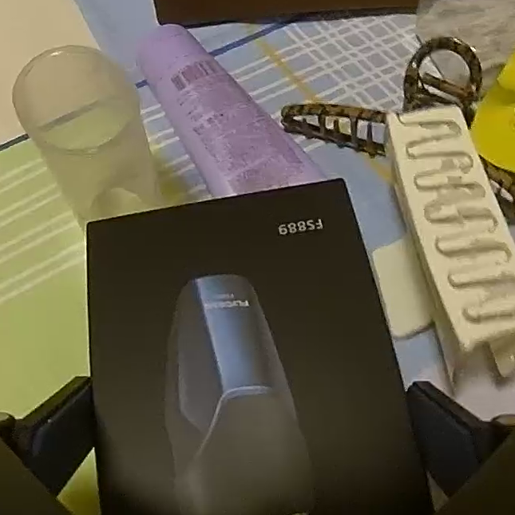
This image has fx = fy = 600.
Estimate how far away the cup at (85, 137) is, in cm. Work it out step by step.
Physical span ≈ 3.2 cm
Opposite edges: (42, 158), (140, 113)
Apparent span = √((140 − 42)² + (158 − 113)²) = 108 px
Depth = focal length × physical span ÷ apparent span = 600 × 3.2 ÷ 108 = 17.8 cm
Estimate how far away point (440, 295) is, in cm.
15.6
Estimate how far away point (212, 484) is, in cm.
12.5
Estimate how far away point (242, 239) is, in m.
0.158
